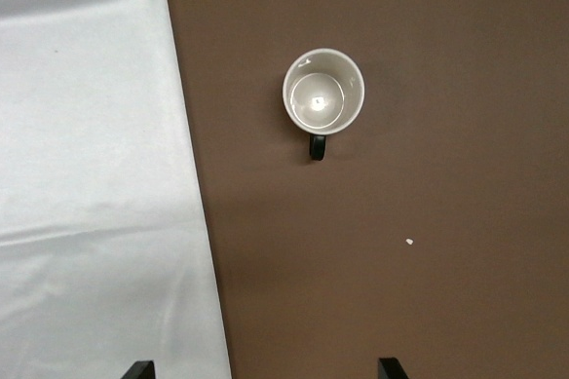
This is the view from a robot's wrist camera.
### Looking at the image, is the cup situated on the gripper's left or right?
right

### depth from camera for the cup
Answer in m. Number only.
0.52

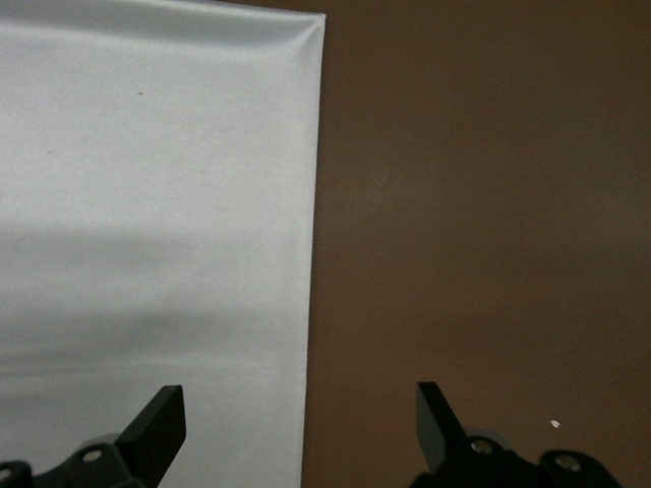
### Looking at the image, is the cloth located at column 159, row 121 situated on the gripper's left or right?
left

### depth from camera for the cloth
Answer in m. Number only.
0.34

